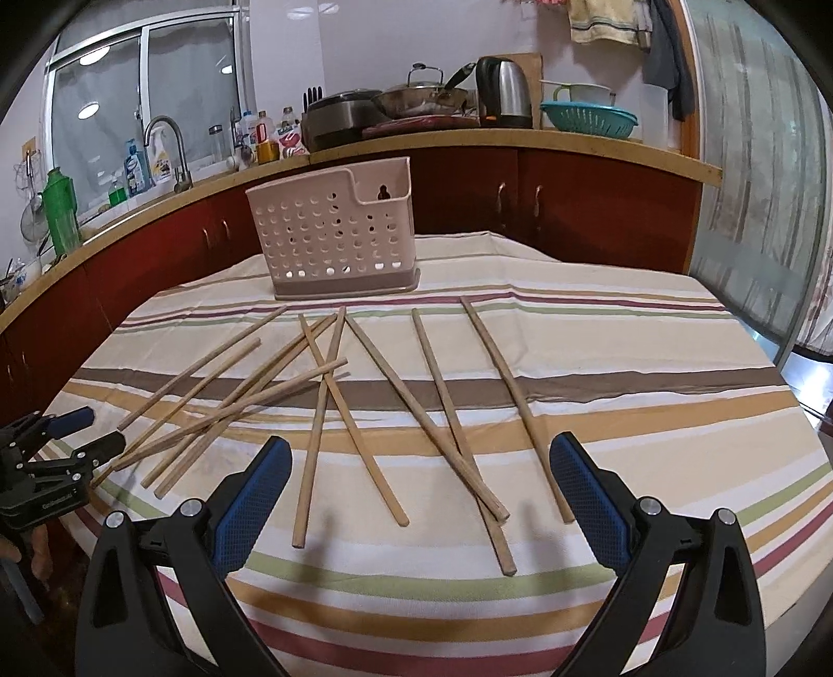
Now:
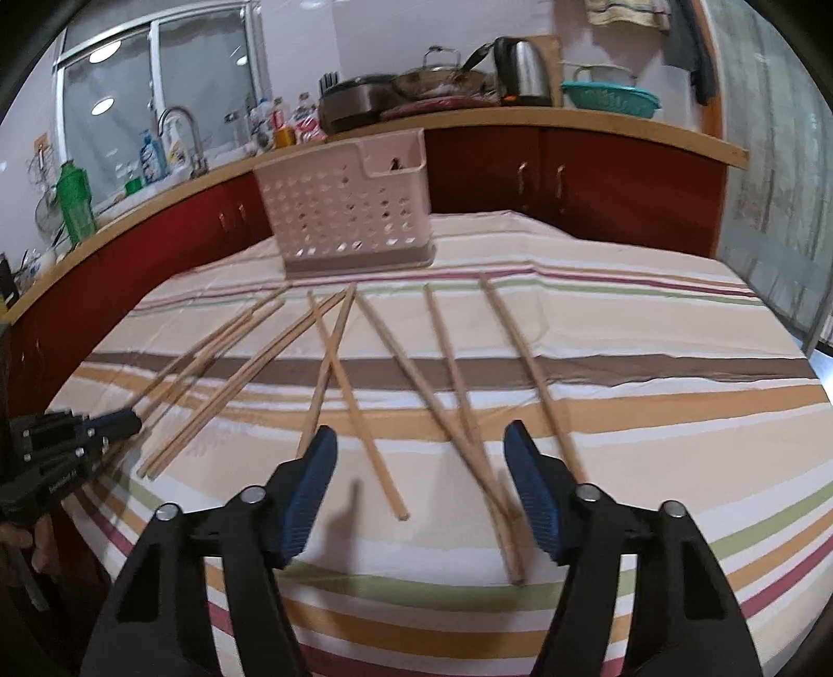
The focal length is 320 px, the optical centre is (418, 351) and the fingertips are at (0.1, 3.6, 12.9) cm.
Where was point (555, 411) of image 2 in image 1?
[534, 426]
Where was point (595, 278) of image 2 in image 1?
[571, 299]
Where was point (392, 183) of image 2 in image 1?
[380, 211]
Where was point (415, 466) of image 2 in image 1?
[412, 478]
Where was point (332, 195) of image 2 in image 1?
[323, 221]
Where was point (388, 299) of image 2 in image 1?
[377, 322]
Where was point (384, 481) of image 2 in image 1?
[385, 493]
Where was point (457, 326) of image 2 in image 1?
[443, 349]
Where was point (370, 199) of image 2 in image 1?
[359, 225]
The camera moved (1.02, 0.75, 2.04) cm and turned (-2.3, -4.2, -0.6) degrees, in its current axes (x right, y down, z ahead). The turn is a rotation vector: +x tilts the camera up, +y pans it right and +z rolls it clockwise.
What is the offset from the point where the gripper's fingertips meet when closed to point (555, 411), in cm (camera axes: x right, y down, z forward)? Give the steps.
In image 1: (534, 426)
Lens distortion: small
Without the rotation = (534, 426) rotated by (2.3, 4.2, 0.6) degrees = (559, 416)
Parallax in y = 416 - 411 = 5 px, too small to triangulate
Estimated depth ≈ 16.1 cm
Right of the camera ≈ 7.4 cm
Down from the camera ≈ 3.3 cm
Offset = (right, down, depth) - fingertips = (7.4, 3.3, 16.1) - (0.1, 3.6, 12.9) = (7.3, -0.3, 3.2) cm
Between the fingers? no
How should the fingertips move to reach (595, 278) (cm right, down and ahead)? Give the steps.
In image 1: (571, 299)
Lens distortion: too large to triangulate
Estimated depth ≈ 27.8 cm
Right of the camera ≈ 17.6 cm
Down from the camera ≈ -7.3 cm
Offset = (right, down, depth) - fingertips = (17.6, -7.3, 27.8) - (0.1, 3.6, 12.9) = (17.5, -10.9, 14.9) cm
Between the fingers? no
